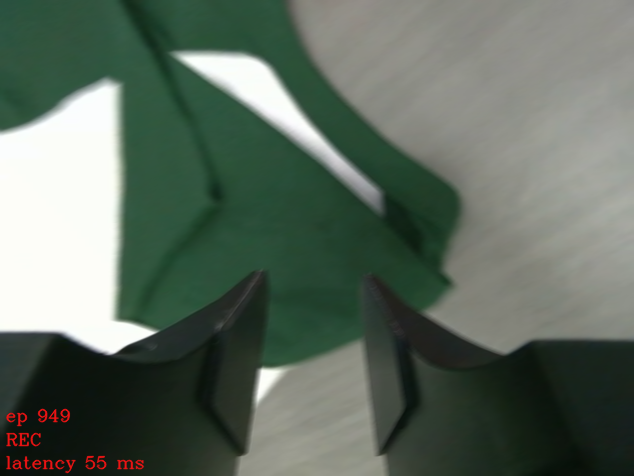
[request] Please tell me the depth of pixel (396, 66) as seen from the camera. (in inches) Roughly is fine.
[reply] 9
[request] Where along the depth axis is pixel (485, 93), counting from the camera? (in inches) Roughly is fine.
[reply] 8
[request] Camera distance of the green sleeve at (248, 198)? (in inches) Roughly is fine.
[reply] 10
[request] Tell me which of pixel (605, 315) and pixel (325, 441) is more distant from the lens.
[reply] pixel (325, 441)
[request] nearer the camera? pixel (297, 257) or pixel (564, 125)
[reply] pixel (564, 125)
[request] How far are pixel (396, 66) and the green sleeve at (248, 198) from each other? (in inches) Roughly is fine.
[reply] 5
